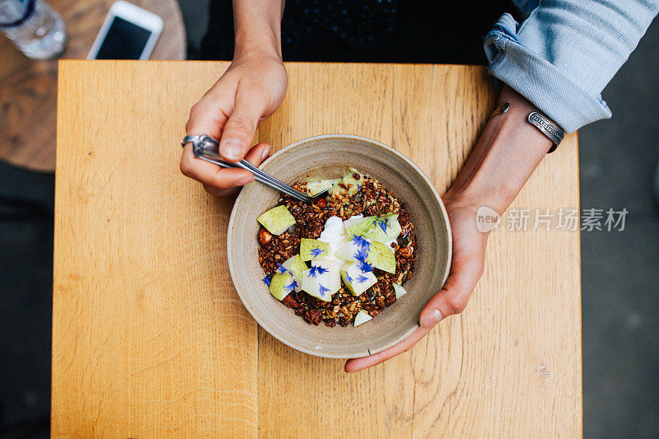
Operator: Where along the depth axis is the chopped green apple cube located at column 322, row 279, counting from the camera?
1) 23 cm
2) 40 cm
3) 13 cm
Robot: 2
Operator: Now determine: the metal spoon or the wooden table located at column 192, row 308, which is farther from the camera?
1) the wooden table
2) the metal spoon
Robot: 1
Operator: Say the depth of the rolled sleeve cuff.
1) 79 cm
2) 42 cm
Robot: 2
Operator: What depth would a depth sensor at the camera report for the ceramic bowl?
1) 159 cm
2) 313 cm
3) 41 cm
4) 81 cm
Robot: 3
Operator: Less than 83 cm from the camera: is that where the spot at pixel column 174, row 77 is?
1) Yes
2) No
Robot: 1
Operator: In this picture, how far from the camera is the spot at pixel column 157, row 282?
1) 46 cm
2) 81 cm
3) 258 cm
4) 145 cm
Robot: 1
